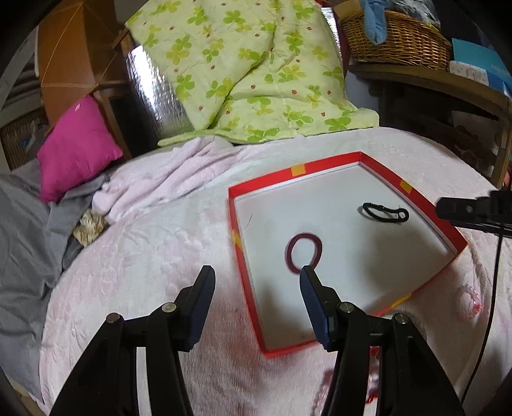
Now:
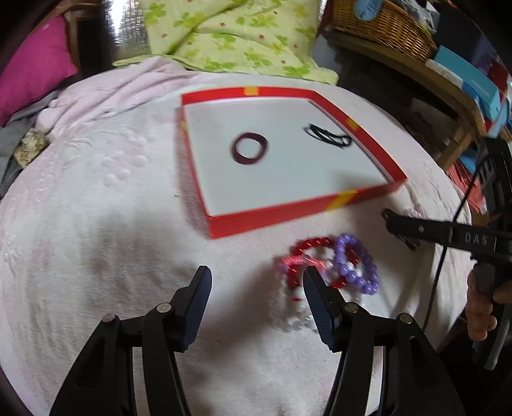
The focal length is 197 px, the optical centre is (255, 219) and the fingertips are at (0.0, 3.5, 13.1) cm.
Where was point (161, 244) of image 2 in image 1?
[223, 359]
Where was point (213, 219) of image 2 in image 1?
[270, 354]
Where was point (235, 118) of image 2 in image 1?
[285, 210]
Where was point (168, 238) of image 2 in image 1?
[229, 354]
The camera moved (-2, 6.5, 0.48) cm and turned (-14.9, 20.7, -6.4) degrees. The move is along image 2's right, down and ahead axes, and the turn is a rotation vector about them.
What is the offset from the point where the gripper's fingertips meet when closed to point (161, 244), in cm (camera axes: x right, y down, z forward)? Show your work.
Same point in image 1: (223, 359)
Lens distortion: too large to triangulate
Depth by eye ~ 15.1 cm
Right of the camera ~ -7.9 cm
Down from the camera ~ 2.0 cm
Offset = (right, down, depth) - fingertips = (-7.9, 2.0, 15.1) - (0.0, 3.5, 13.1) = (-7.9, -1.5, 2.0) cm
Between the fingers? no
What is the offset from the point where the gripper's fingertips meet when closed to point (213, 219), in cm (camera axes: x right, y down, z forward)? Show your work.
Same point in image 1: (270, 354)
Lens distortion: too large to triangulate
Depth by eye ~ 13.2 cm
Right of the camera = (x - centre x) * depth / focal length = (213 - 255) * 13.2 / 197 = -2.8 cm
Down from the camera = (y - centre y) * depth / focal length = (219 - 219) * 13.2 / 197 = 0.0 cm
Offset = (right, down, depth) - fingertips = (-2.8, 0.0, 13.2) - (0.0, 3.5, 13.1) = (-2.8, -3.5, 0.1) cm
Between the fingers? no
